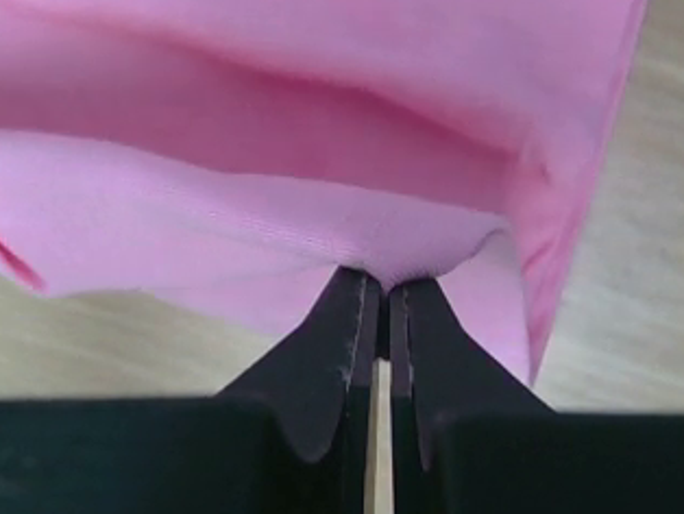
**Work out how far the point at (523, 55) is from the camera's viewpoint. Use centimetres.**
24.1

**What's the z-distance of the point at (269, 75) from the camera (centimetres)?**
25.9

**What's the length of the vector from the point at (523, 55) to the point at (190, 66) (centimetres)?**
10.2

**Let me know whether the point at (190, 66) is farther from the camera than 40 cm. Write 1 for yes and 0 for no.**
0

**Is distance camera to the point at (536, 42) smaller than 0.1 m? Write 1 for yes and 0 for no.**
0

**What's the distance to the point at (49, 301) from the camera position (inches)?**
11.8

